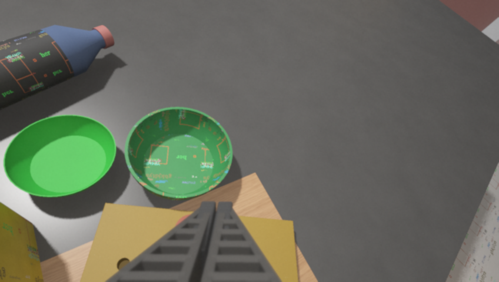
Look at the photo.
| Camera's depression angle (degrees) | 53 |
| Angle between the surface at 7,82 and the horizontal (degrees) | 62 |
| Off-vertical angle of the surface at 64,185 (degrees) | 90 |
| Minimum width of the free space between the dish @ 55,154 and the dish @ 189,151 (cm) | 1.2 |
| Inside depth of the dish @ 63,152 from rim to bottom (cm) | 2.5 |
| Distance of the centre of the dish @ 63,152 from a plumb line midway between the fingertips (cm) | 17.7 |
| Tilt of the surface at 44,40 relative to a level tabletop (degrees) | 12 |
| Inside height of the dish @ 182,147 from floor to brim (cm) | 3.8 |
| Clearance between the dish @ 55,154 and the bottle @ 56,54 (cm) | 4.5 |
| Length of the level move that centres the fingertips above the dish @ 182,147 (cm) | 12.5 |
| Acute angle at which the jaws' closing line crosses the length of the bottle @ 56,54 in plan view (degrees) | 54 |
